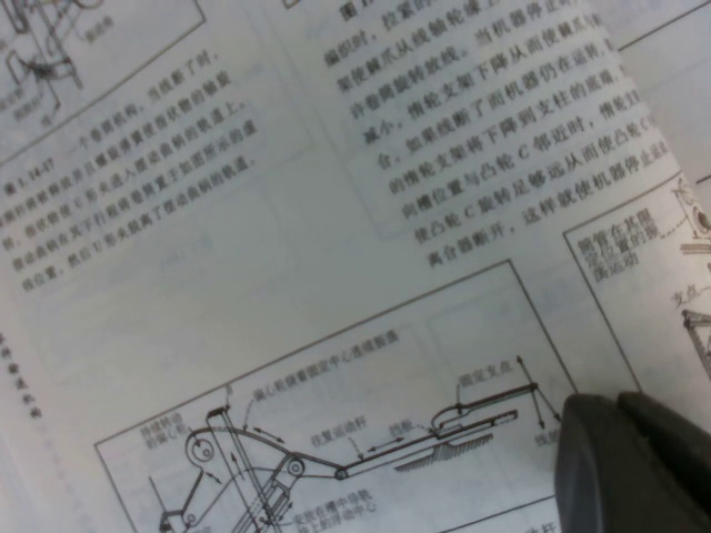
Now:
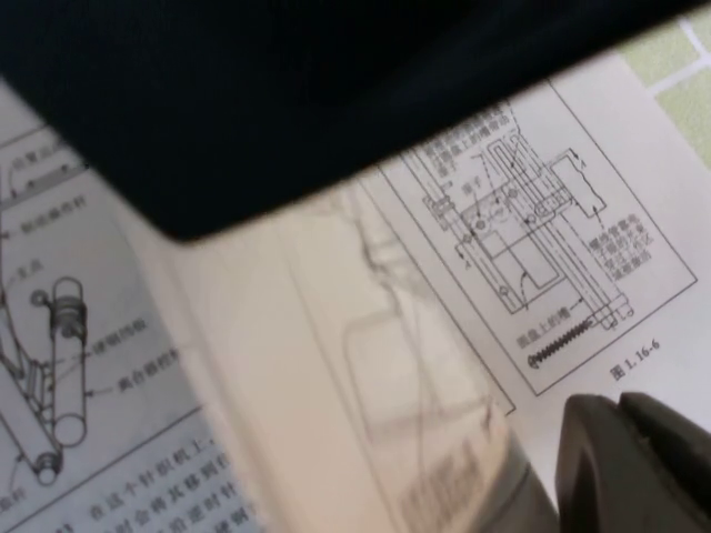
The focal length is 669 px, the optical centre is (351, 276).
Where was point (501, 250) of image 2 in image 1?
out of view
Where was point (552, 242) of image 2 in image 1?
out of view
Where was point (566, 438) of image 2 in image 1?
on the gripper
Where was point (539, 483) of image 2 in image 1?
out of view
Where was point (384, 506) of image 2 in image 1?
out of view
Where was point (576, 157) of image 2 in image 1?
out of view
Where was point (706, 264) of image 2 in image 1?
out of view
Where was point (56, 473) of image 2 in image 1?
out of view
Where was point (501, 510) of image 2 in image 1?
out of view
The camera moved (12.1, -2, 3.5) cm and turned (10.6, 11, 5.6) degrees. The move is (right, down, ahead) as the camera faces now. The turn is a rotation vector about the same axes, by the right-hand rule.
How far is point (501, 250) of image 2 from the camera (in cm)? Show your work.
Match in image 1: out of view, so can't triangulate
Depth by eye ~ 14.4 cm
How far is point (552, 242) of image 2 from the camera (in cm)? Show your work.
Match in image 1: out of view, so can't triangulate
Depth by eye ~ 14.5 cm
